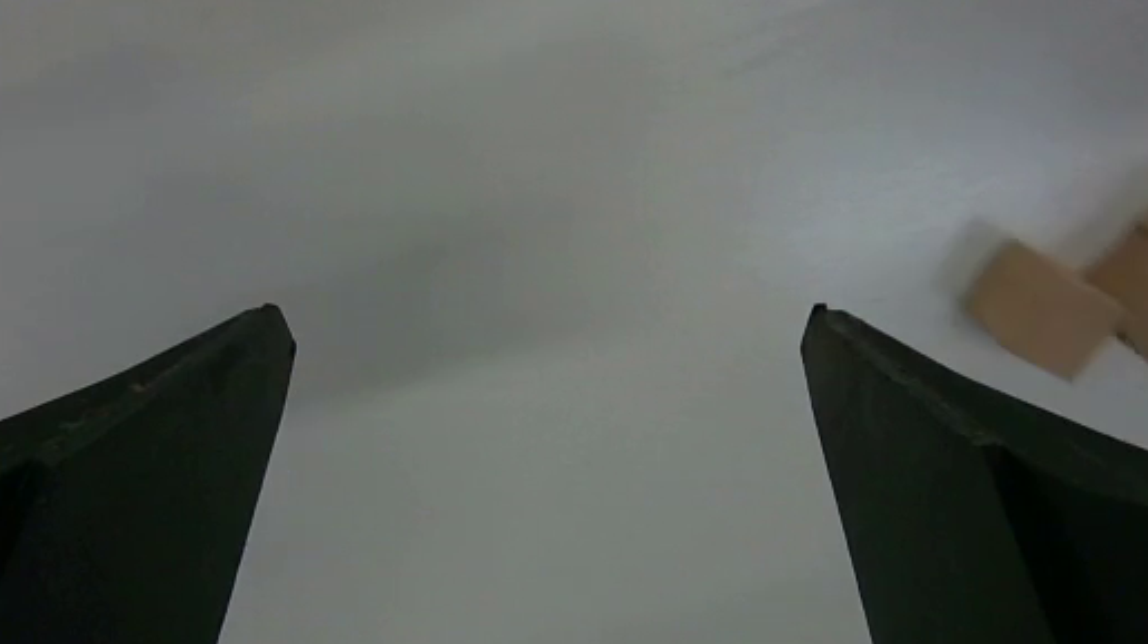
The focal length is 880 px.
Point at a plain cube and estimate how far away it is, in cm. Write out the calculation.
Pixel: (1030, 304)
Edge pixels: (1014, 354), (1070, 270)
Size in the image = √((1070 - 1014)² + (354 - 270)²) = 101 px
Physical size ≈ 3.3 cm
Distance = focal length × physical size / size in the image = 880 × 3.3 / 101 = 28.8 cm
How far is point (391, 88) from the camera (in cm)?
26.1
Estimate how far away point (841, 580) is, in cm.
33.9
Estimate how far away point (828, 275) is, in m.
0.293
